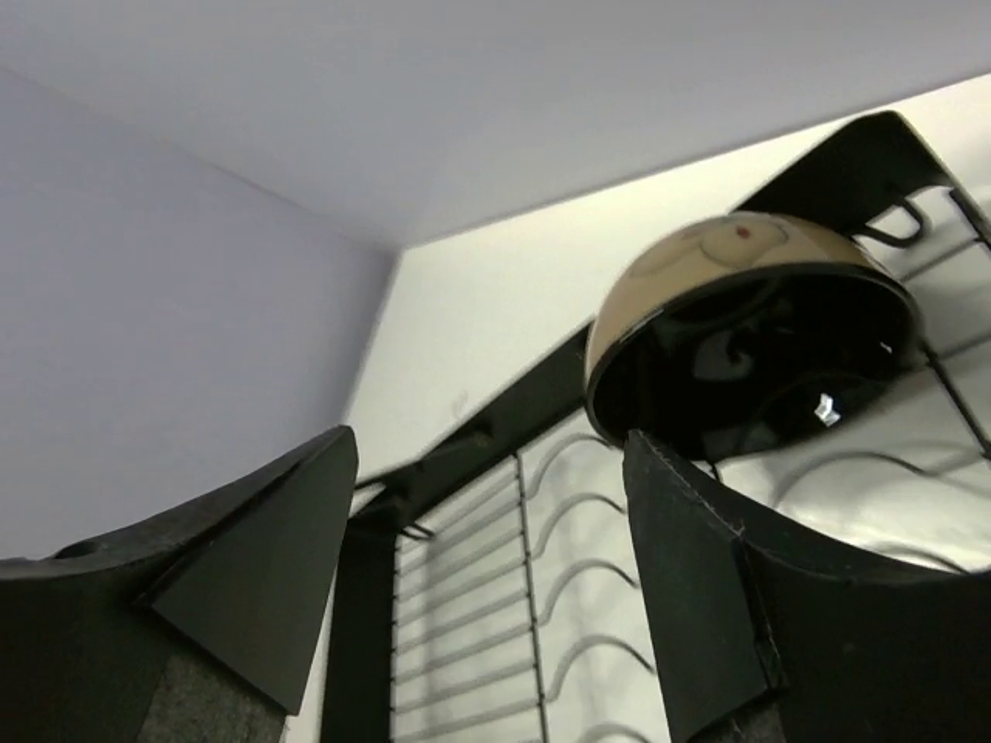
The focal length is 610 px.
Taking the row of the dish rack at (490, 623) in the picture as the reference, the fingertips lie above it.
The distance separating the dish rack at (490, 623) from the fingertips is 245 mm.
